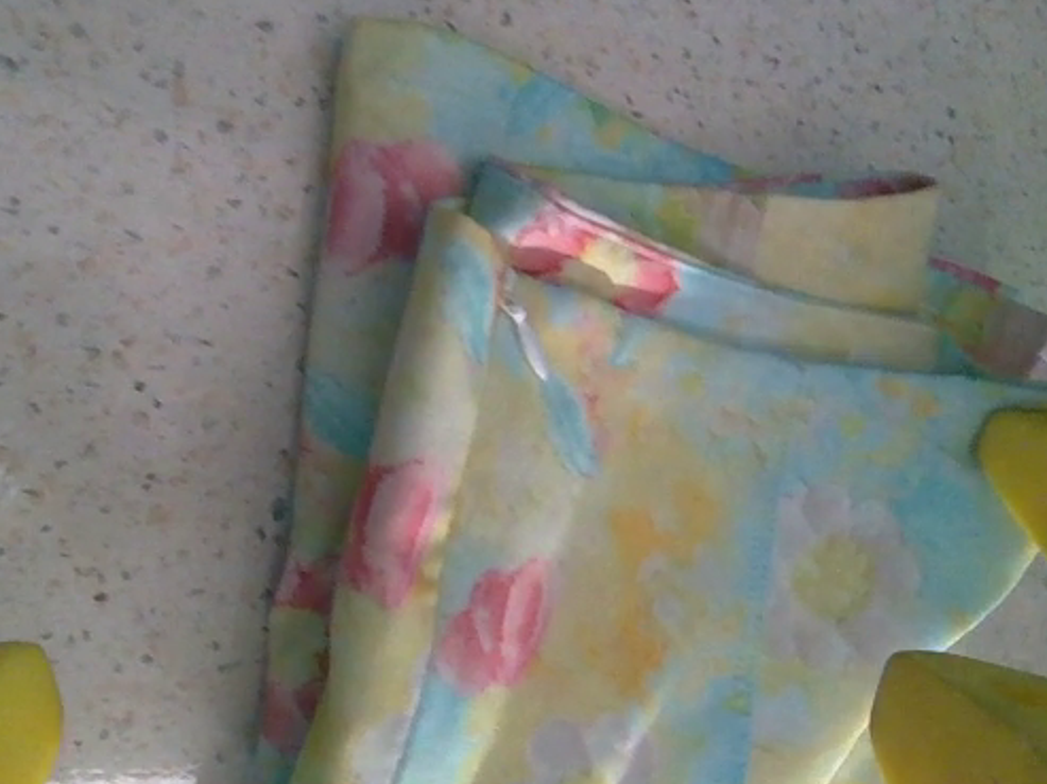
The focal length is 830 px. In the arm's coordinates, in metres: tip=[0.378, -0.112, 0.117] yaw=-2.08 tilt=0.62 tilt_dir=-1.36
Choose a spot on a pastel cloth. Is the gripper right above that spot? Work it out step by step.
Pastel cloth: at (434, 105)
Where the gripper would land: (245, 508)
Gap right in the picture ≈ 0.039 m
Gap up in the picture ≈ 0.090 m
Picture right, in the arm's axes = (cos(yaw), sin(yaw)) = (cos(-2.08), sin(-2.08)) = (-0.487, -0.873)
Picture up, in the arm's axes = (-sin(yaw), cos(yaw)) = (0.873, -0.487)
Move = gap right × picture right + gap up × picture up = 0.039 × (-0.487, -0.873) + 0.090 × (0.873, -0.487) = (0.060, -0.078) m
Target = tip + move = (0.378, -0.112) + (0.060, -0.078) = (0.438, -0.190) m
Distance to move = √(0.060² + (-0.078)²) = 0.098 m
Lined up (within 0.02 m)? 0.098 ≥ 0.02, so no
